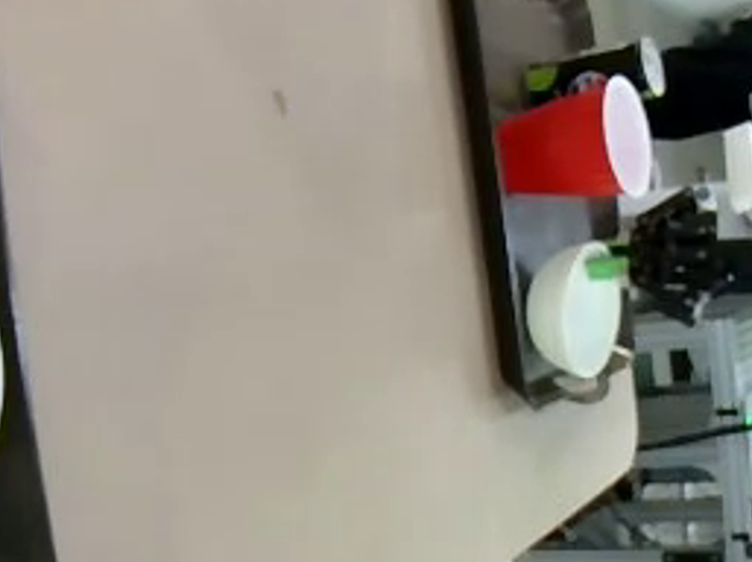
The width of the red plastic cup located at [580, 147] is 7.9cm.
